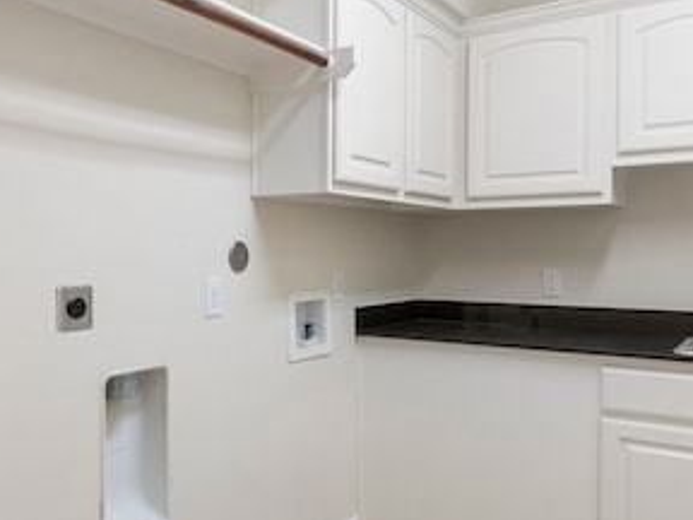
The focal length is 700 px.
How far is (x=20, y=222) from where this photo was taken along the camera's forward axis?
155 centimetres

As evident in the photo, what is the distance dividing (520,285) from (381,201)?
40.4 inches

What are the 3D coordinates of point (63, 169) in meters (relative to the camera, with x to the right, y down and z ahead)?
(-0.70, -0.22, 1.66)

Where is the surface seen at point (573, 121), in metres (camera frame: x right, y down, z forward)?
(0.84, -0.52, 2.76)

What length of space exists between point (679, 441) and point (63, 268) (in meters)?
1.96

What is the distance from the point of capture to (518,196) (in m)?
2.86

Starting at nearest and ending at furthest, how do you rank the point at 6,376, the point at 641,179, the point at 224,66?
the point at 6,376, the point at 224,66, the point at 641,179

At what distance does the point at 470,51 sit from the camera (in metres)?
2.96

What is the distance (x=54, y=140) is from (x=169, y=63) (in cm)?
48

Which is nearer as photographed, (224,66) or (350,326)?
(224,66)

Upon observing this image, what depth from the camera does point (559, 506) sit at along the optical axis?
2.57m

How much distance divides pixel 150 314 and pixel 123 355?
14 centimetres

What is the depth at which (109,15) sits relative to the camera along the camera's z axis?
172cm

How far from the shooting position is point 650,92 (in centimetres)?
264

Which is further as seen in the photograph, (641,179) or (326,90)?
(641,179)

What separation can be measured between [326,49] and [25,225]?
1.05 m

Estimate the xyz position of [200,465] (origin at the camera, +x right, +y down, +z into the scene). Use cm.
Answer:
(-45, 63, 211)

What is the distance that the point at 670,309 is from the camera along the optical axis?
9.77 ft

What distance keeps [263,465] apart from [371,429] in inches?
25.6

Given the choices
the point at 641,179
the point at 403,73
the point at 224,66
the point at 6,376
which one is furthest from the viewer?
the point at 641,179

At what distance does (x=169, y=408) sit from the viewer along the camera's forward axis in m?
1.99

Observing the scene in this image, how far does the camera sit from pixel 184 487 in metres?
2.05
